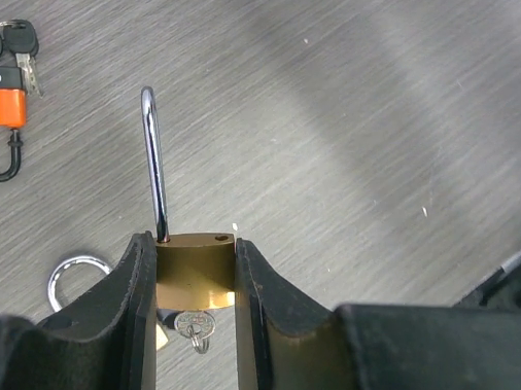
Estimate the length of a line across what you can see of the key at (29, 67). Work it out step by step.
Actual size ~ 5.6 cm
Edges: (14, 21), (39, 95)
Size in the image = sqrt((39 - 14)**2 + (95 - 21)**2) = 78 px
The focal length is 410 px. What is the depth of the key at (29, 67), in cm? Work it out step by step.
Distance = focal length * actual size / size in the image = 410 * 5.6 / 78 = 29.4 cm
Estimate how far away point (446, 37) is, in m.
0.379
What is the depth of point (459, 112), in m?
0.385
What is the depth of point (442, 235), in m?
0.387
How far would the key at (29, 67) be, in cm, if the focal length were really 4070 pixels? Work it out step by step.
Distance = focal length * actual size / size in the image = 4070 * 5.6 / 78 = 292.2 cm
